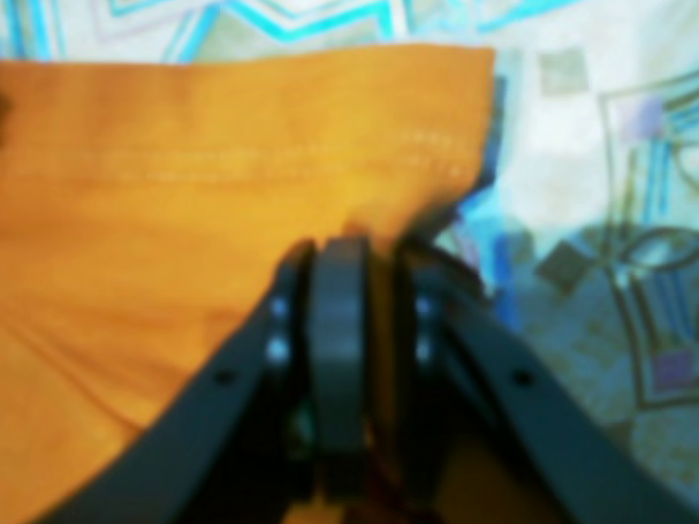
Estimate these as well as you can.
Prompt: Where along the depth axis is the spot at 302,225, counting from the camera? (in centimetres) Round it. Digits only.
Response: 13

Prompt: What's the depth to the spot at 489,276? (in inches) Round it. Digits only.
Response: 5

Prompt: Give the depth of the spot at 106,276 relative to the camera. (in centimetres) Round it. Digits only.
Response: 14

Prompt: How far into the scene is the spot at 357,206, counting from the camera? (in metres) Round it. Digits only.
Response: 0.12

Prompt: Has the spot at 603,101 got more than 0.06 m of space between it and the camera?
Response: yes

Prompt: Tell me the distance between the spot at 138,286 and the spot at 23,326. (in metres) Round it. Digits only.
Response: 0.03

